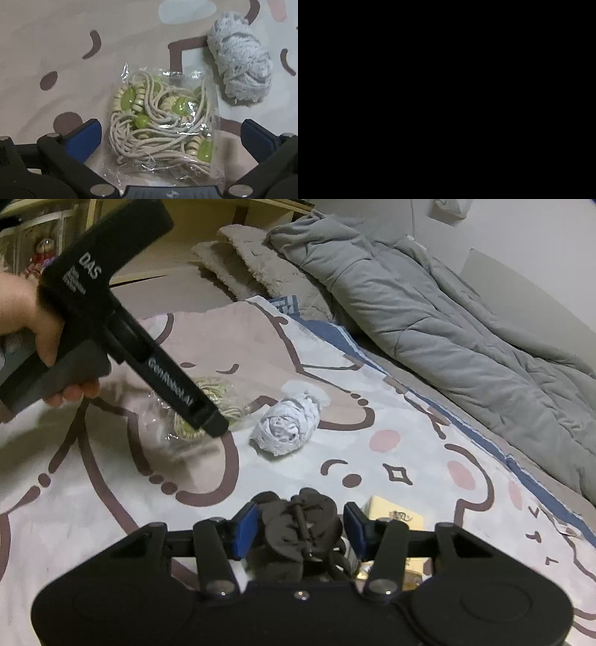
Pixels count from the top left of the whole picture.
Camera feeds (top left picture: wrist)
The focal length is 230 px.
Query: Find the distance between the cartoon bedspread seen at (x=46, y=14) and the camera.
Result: about 23.4cm
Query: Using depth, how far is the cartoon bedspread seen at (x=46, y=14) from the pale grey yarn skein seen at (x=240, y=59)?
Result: about 20.9cm
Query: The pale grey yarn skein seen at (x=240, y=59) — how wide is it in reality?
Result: about 4.5cm
